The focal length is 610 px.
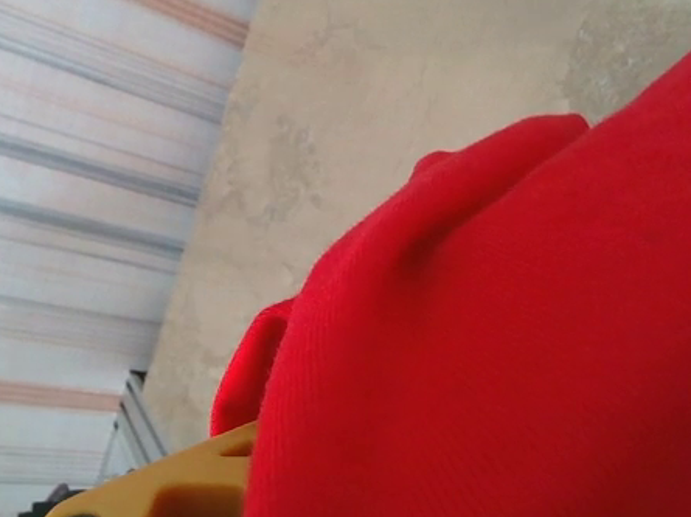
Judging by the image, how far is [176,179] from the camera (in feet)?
2.563

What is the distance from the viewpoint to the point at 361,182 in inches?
18.32

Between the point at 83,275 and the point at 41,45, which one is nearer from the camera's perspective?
the point at 41,45

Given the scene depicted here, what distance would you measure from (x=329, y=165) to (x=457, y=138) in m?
0.144

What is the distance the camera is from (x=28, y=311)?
73.1cm

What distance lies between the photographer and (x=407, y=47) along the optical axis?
452 millimetres

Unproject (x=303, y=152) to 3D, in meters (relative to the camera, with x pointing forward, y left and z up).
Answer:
(0.549, 0.038, 0.096)

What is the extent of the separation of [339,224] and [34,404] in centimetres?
53.1

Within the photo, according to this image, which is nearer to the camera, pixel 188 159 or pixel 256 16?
pixel 256 16

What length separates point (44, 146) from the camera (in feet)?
2.271

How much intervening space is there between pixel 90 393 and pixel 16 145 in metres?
0.337

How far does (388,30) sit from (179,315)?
0.414 m

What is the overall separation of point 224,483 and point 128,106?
73.6 centimetres

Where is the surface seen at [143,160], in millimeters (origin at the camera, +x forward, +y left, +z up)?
(755, 257, 124)

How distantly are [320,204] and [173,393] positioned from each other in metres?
0.316

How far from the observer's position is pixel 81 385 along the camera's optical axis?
78.9 cm

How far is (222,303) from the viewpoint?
62.4cm

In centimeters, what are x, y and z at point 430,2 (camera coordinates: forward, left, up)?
(43.9, -6.2, 18.6)

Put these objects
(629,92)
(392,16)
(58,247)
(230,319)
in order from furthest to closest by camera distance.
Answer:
(58,247), (230,319), (392,16), (629,92)

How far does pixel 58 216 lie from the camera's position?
720mm

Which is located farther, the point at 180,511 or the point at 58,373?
the point at 58,373

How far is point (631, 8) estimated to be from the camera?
1.005 ft

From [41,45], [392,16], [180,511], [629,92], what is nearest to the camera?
[180,511]
